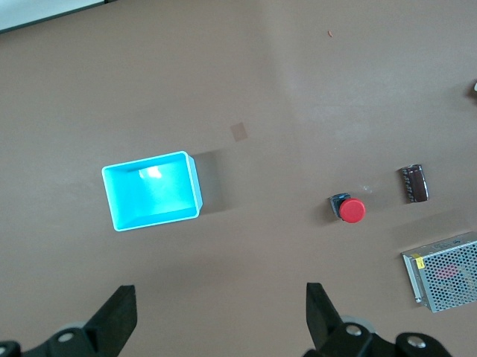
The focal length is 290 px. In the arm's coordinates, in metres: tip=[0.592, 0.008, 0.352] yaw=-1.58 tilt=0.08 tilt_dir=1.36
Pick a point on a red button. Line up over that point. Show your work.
Red button: at (352, 208)
Spot straight below the gripper: (250, 201)
Error right in the image: about 0.157 m
Error up in the image: about -0.002 m
Image right, in the arm's axes = (cos(yaw), sin(yaw)) = (cos(-1.58), sin(-1.58)) = (-0.009, -1.000)
Image up, in the arm's axes = (-sin(yaw), cos(yaw)) = (1.000, -0.009)
Move = error right * image right + error up * image up = 0.157 * (-0.009, -1.000) + (-0.002) * (1.000, -0.009) = (-0.003, -0.157) m
Goal = tip + move = (0.592, 0.008) + (-0.003, -0.157) = (0.589, -0.149) m
Distance to move = sqrt((-0.003)^2 + (-0.157)^2) = 0.157 m
Lined up before the move (within 0.02 m)? 0.157 >= 0.02, so no
